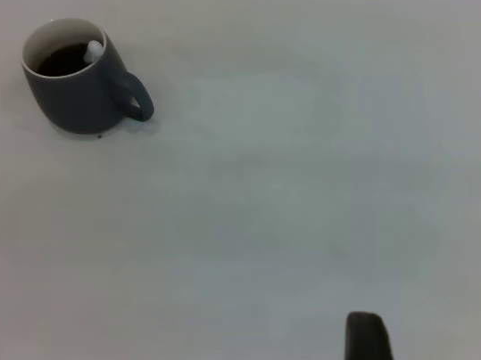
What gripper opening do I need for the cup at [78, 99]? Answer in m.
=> 0.09m
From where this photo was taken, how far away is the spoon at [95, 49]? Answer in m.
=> 0.52m
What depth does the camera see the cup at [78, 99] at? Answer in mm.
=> 523mm
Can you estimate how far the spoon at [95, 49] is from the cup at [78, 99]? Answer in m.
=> 0.05m
